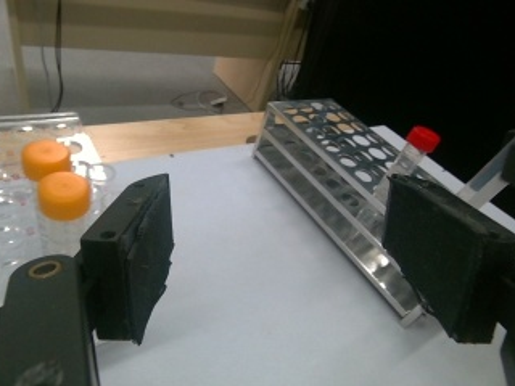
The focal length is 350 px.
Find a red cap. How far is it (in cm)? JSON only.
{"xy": [424, 139], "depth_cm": 26.1}
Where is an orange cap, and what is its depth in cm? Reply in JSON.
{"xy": [63, 190], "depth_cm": 14.6}
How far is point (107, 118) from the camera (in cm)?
162.3
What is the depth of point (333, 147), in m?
0.346
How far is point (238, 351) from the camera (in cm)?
23.9
